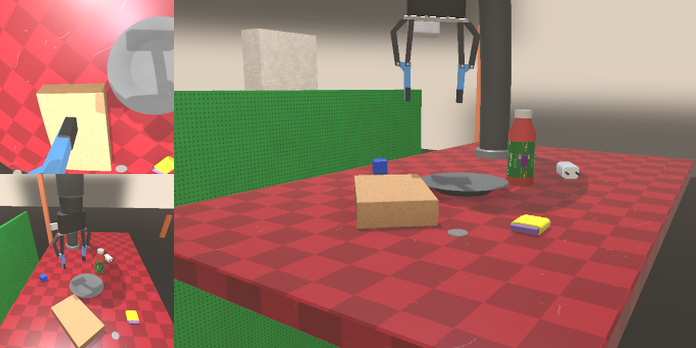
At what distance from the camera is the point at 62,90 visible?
266 mm

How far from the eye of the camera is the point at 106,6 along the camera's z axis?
0.746ft

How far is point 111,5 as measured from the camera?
0.740 feet

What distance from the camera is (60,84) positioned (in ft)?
0.949

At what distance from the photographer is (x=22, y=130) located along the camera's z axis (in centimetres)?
35.1

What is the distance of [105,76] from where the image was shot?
0.890 feet

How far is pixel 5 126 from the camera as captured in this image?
1.168 ft
